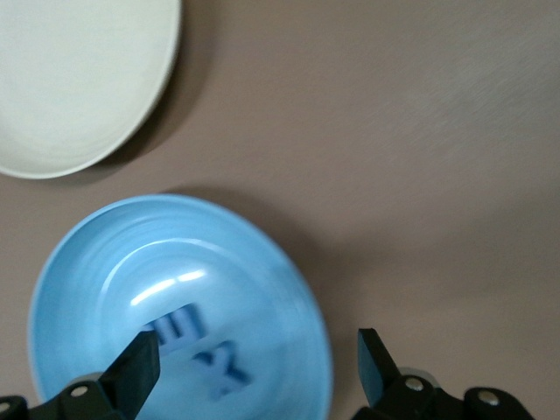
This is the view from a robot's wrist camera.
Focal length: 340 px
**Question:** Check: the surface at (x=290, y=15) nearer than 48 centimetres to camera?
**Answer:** yes

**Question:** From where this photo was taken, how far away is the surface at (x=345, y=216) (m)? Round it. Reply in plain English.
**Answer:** The range from the camera to the surface at (x=345, y=216) is 0.20 metres.

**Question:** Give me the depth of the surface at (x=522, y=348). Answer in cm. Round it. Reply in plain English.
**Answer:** From the lens, the surface at (x=522, y=348) is about 18 centimetres away.

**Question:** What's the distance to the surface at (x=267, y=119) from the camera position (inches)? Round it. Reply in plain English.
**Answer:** The depth of the surface at (x=267, y=119) is 8 inches.

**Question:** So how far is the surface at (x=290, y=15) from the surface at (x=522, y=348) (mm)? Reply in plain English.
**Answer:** Going straight from the surface at (x=290, y=15) to the surface at (x=522, y=348) covers 228 millimetres.

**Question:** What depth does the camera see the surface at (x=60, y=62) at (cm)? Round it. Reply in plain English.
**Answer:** The z-distance from the camera to the surface at (x=60, y=62) is 23 centimetres.

